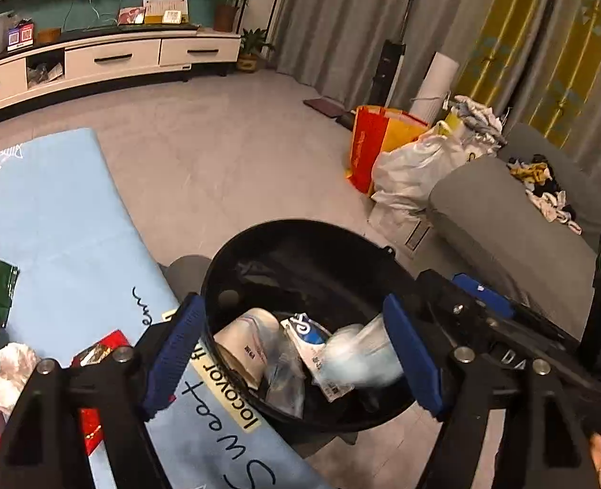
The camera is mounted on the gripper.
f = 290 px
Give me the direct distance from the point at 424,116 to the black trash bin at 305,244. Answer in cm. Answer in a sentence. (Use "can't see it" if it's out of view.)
The vector from the point at 424,116 to the black trash bin at 305,244 has a length of 147.0 centimeters.
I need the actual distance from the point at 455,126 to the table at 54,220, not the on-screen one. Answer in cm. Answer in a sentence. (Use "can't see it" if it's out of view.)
As the crow flies, the point at 455,126 to the table at 54,220 is 125.9 centimeters.
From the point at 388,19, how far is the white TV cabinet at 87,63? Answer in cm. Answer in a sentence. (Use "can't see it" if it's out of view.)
The direct distance between the point at 388,19 and the white TV cabinet at 87,63 works out to 188.2 centimeters.
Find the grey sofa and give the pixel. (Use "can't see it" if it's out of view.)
510,220
